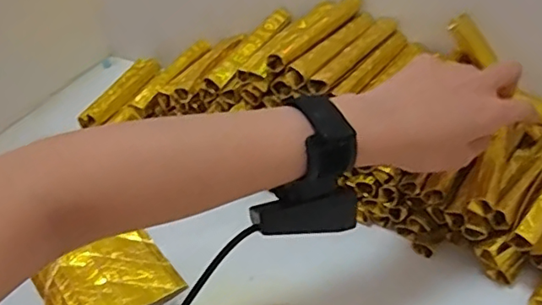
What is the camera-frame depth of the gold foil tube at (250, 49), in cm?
56.8
